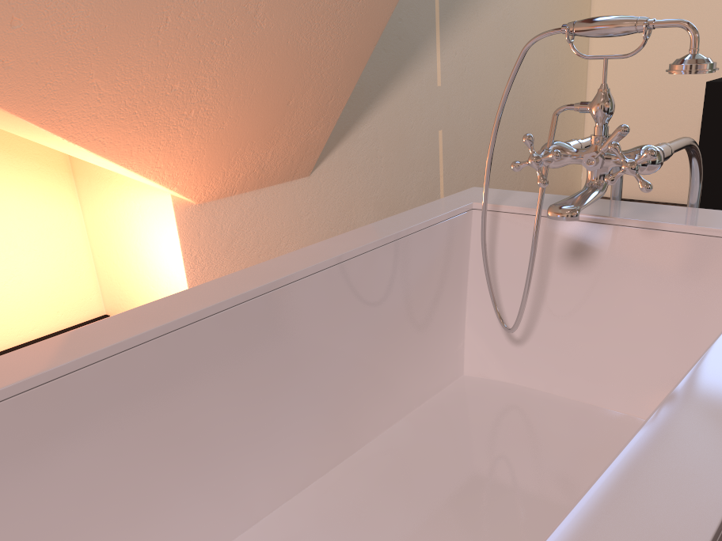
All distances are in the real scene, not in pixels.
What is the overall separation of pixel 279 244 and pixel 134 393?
1.56 m

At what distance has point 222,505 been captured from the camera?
3.54ft

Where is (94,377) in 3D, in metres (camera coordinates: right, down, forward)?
(-0.34, 0.14, 0.88)

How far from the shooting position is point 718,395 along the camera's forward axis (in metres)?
0.69

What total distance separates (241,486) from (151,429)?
8.3 inches

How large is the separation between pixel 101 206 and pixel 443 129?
4.98 ft

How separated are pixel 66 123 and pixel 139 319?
78 cm

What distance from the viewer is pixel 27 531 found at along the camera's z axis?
2.80 feet

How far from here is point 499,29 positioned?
3360mm

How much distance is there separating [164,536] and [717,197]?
268 centimetres

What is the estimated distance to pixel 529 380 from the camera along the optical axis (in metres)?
1.48

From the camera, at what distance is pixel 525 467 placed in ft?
3.99

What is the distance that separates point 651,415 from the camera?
2.16 ft

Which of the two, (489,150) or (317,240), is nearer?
(489,150)

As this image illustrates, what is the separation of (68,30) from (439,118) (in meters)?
1.96

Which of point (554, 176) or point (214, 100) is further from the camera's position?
point (554, 176)

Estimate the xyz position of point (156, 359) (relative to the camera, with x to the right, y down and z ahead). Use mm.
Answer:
(-278, 121, 953)

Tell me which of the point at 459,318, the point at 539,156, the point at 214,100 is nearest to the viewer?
the point at 539,156

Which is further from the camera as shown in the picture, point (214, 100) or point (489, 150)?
point (214, 100)

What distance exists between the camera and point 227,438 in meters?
1.08

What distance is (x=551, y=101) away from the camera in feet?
12.8

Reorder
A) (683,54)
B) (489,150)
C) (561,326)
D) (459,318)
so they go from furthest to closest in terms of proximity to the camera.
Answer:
(683,54) → (459,318) → (561,326) → (489,150)

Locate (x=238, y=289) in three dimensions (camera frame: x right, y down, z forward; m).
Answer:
(-0.19, 0.03, 1.07)
